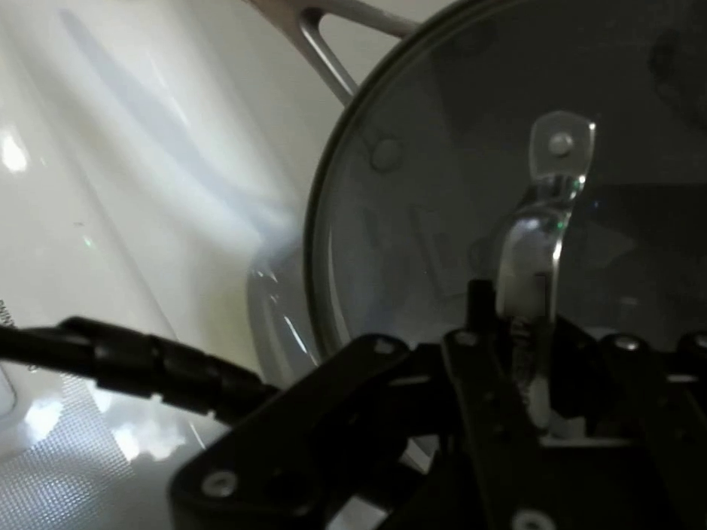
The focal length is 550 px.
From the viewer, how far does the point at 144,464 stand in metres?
0.211

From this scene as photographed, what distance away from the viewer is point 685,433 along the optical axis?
0.283 feet

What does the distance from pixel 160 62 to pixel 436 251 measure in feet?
0.805

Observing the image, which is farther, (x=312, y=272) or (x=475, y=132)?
(x=312, y=272)

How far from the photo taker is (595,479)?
3.35 inches

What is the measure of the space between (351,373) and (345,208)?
0.100m

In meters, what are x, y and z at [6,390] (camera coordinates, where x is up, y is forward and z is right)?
(-0.043, 0.201, -0.120)

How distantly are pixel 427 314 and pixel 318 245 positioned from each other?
49 mm

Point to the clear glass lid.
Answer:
(422, 181)

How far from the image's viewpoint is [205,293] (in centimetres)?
31.6

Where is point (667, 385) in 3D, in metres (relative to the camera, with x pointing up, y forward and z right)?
(-0.023, 0.099, 0.059)

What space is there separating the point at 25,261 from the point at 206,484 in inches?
6.72

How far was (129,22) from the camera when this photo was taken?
13.99 inches

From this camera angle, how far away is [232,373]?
0.432 ft

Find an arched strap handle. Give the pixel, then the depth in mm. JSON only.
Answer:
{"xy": [531, 248], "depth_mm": 134}

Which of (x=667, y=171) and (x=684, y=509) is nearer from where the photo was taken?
(x=684, y=509)

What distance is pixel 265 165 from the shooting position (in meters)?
0.350

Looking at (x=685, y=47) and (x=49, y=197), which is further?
(x=49, y=197)

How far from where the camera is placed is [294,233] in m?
0.350
